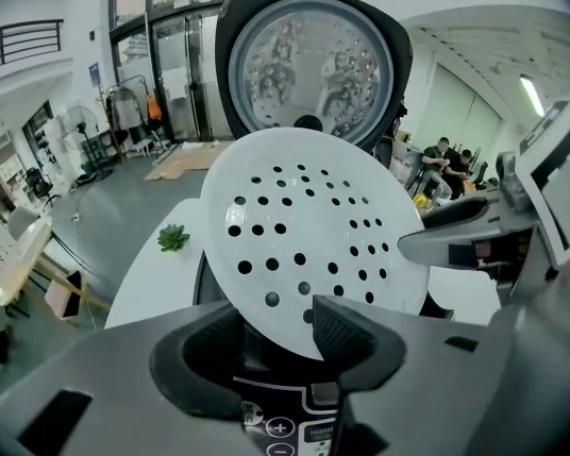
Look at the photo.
### Roughly how far is the white table at (149, 289) from the small green plant at (173, 235) in the actual scene in feet?
0.4 ft

### Is the spot at (407, 170) more distant from the camera than 3.7 ft? True or false?
True

### Tell which is farther away: the spot at (193, 102) or the white table at (149, 289).
The spot at (193, 102)

### Distance of the small green plant at (173, 235) from the lens in feet?
1.0 ft

### What's the z-distance of the spot at (207, 155) from the camera in feet?
7.6 ft

